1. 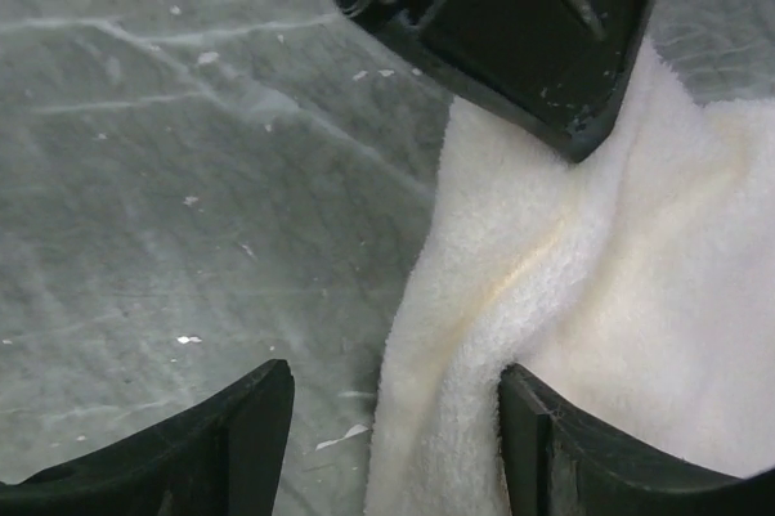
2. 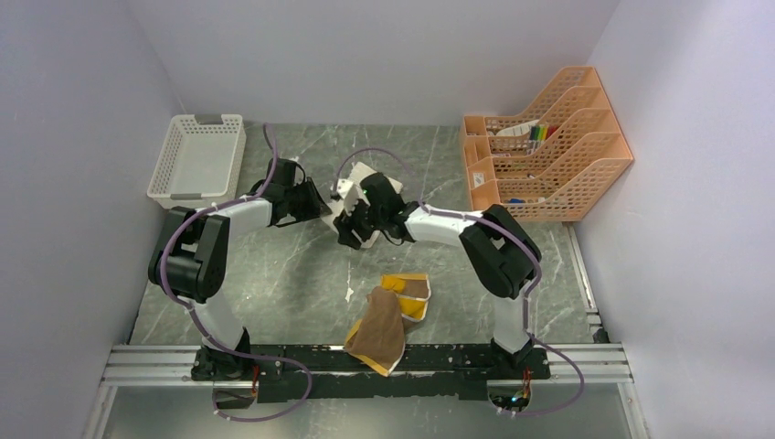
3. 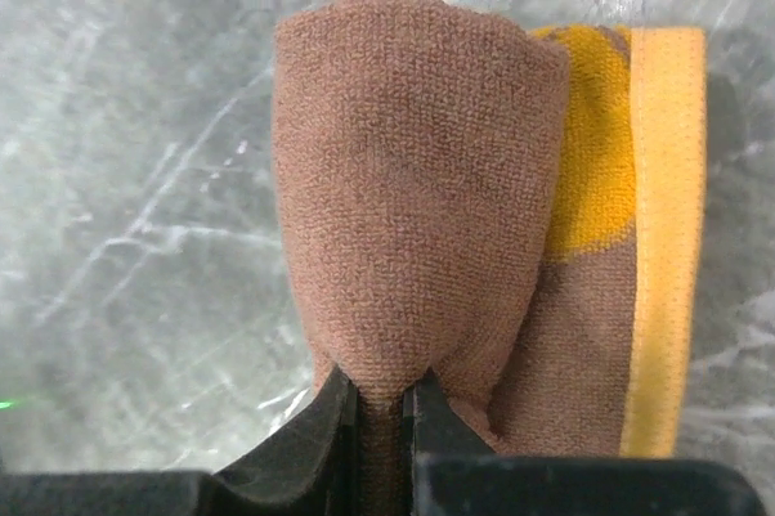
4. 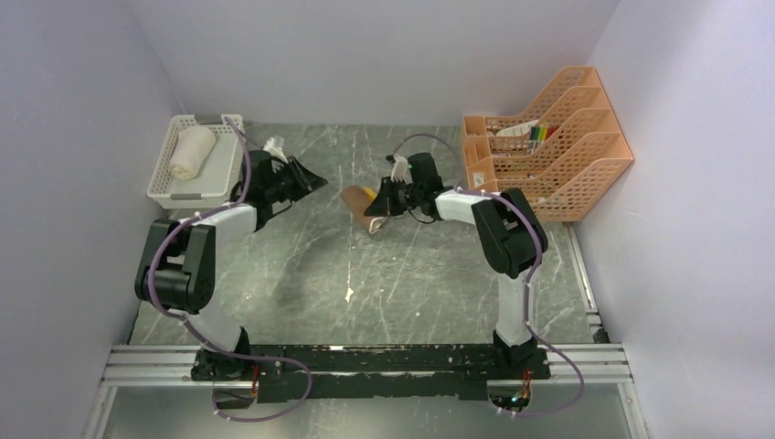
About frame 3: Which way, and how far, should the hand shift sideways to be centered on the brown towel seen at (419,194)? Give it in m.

0.007 metres to the right

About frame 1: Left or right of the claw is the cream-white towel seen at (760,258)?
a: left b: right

b

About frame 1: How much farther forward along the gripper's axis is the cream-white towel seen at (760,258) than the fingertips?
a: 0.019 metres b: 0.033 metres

b

